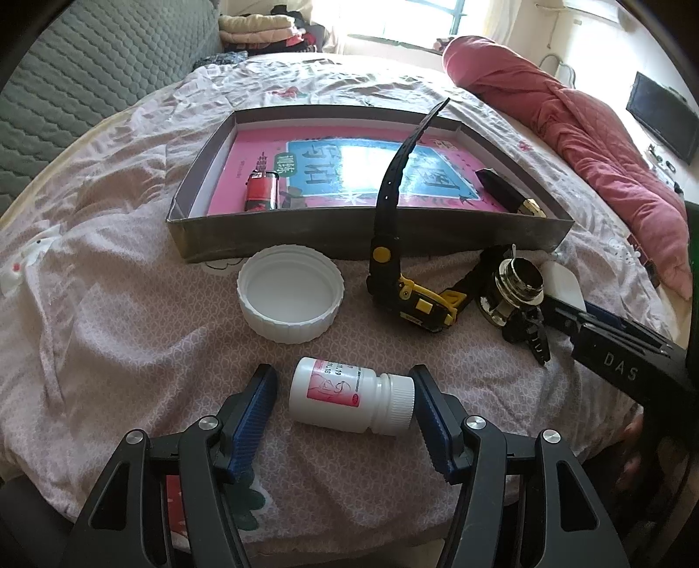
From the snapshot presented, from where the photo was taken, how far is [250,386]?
95mm

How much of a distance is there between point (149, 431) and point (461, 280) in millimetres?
188

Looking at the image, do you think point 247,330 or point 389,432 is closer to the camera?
point 389,432

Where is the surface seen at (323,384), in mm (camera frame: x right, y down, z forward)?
(-7, 30, 92)

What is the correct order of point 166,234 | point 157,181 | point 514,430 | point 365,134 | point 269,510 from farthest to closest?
point 365,134 → point 157,181 → point 166,234 → point 514,430 → point 269,510

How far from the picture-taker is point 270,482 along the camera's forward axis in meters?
0.089

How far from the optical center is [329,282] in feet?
0.427

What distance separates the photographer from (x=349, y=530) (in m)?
0.084

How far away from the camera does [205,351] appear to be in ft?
0.361

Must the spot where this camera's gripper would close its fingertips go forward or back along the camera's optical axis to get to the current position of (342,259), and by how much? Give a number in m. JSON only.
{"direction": "forward", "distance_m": 0.025}

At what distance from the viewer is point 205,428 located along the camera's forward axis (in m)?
0.069

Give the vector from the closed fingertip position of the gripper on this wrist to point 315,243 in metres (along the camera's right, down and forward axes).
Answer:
(-0.016, -0.065, 0.013)

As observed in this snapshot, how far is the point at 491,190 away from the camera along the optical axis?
217 mm

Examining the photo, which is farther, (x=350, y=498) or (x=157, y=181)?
(x=157, y=181)

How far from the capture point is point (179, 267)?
0.422ft

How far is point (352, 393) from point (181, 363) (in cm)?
7.4

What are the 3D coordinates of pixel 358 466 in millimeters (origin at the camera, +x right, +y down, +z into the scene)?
(5, 69, 97)

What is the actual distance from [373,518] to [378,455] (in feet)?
0.099

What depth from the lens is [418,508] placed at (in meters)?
0.090

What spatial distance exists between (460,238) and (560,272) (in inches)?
3.85

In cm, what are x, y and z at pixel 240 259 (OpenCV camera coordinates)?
(-5.8, -2.2, 14.1)

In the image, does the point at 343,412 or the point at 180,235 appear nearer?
the point at 343,412

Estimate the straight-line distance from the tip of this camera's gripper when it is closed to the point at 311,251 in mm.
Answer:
63

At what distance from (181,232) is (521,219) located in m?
0.212

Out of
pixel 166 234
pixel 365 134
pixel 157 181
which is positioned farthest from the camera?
pixel 365 134

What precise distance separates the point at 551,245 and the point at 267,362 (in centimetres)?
24.3

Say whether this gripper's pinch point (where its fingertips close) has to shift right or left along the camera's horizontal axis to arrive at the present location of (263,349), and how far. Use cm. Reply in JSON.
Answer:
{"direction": "left", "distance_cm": 3.7}
